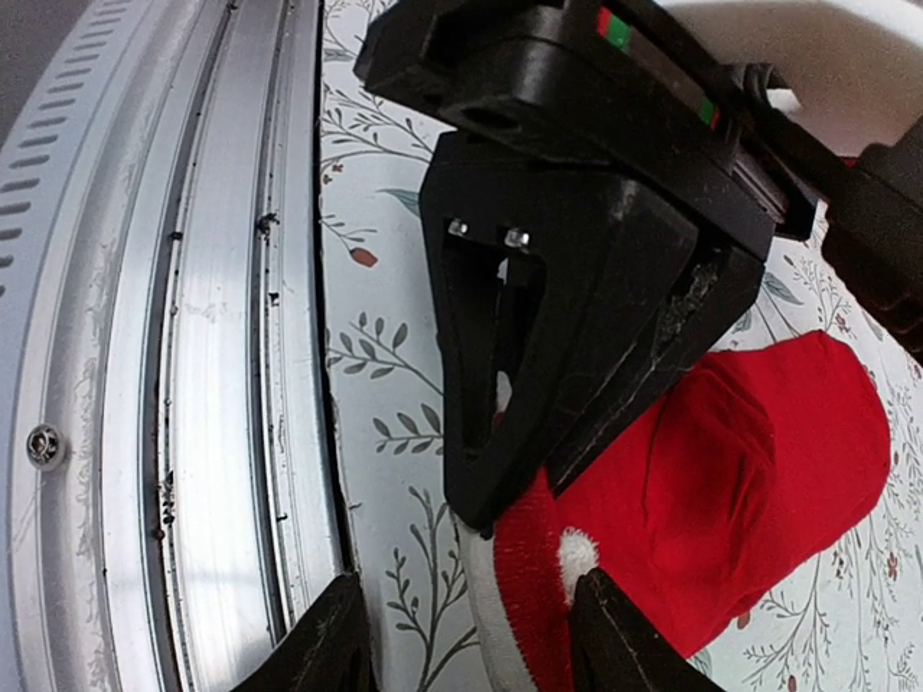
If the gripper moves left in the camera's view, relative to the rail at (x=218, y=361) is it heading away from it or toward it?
toward it
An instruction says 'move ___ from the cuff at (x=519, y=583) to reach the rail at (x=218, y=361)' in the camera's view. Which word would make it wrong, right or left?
right
